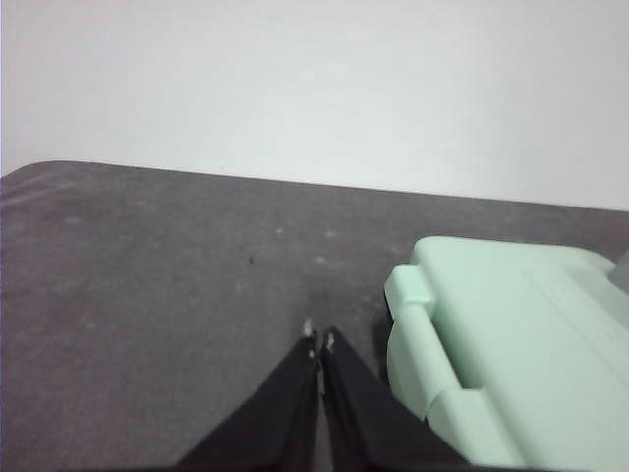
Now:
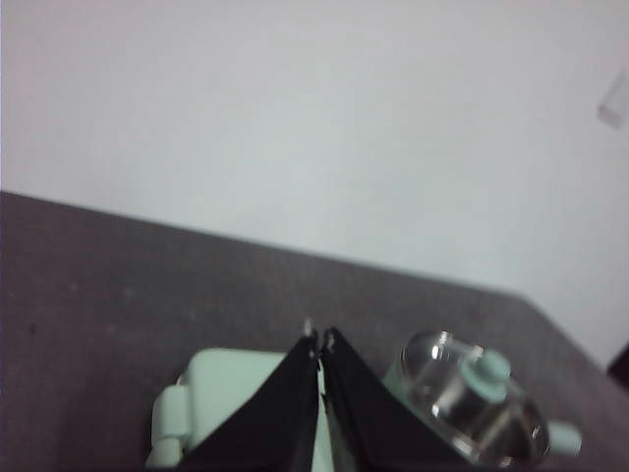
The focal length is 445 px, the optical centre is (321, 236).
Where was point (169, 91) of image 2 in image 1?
[336, 42]
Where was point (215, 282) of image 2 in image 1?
[411, 225]
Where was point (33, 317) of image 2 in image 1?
[250, 251]
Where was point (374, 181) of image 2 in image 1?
[575, 97]
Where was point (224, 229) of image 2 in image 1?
[407, 185]
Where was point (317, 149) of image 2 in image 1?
[499, 71]
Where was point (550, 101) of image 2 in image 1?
out of view
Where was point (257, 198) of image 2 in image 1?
[437, 143]
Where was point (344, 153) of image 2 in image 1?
[531, 69]
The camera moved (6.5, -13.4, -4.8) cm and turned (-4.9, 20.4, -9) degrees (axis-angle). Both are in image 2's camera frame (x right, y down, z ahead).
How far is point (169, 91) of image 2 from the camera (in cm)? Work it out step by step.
Same point in image 1: (336, 42)
Lens distortion: small
Corrected for the turn = (336, 42) rotated by (4.9, -20.4, 9) degrees = (207, -23)
Disparity in y = -23 - 91 = -114 px
Pixels from centre = -23 - 236 = -259 px
Depth = (focal length · move down - pixels from centre · move ahead) / disparity = (445 · (-13.4) - (-259) · (-4.8)) / (-114) = (-5963 - 1243.2) / (-114) = -7206.2 / (-114) = 63.2 cm
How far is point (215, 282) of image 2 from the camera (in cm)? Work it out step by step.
Same point in image 1: (411, 225)
Lens distortion: small
Corrected for the turn = (411, 225) rotated by (4.9, -20.4, 9) degrees = (255, 188)
Disparity in y = 188 - 282 = -94 px
Pixels from centre = 188 - 236 = -48 px
Depth = (focal length · move down - pixels from centre · move ahead) / disparity = (445 · (-13.4) - (-48) · (-4.8)) / (-94) = (-5963 - 230.4) / (-94) = -6193.4 / (-94) = 65.9 cm
